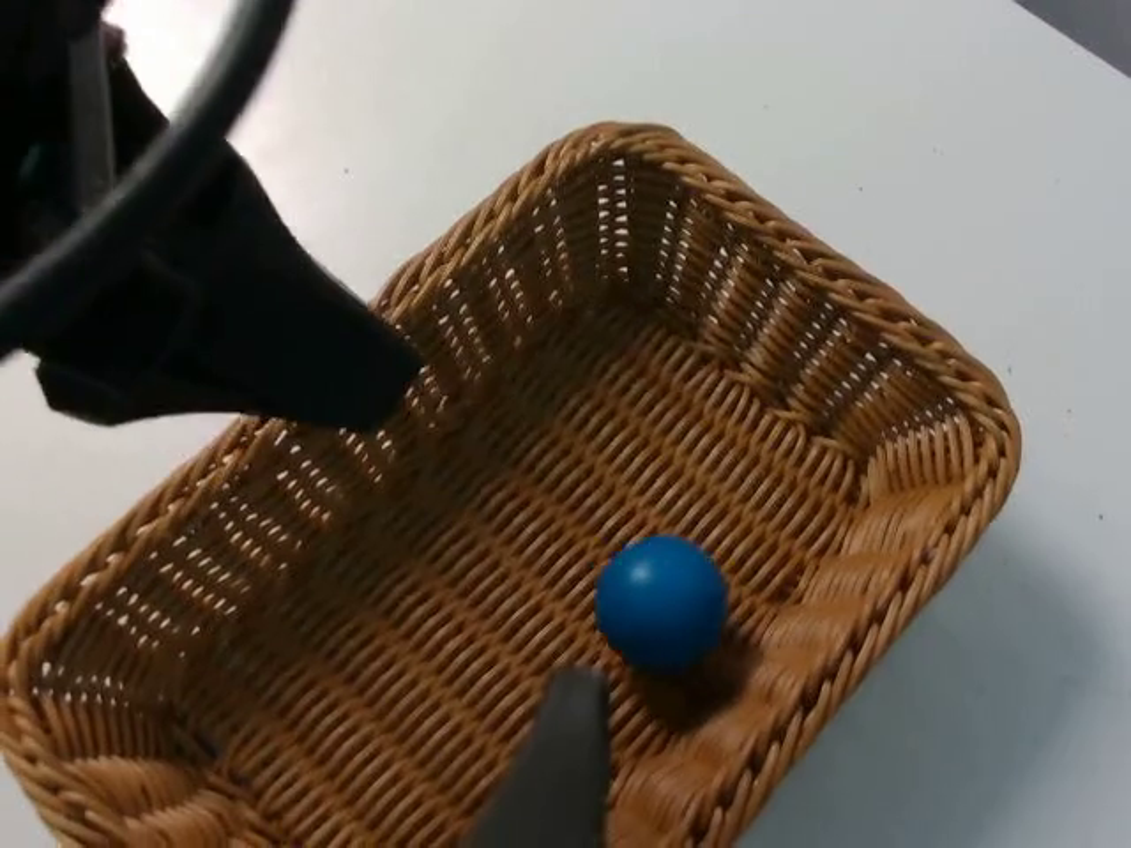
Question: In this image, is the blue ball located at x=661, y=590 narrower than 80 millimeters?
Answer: Yep

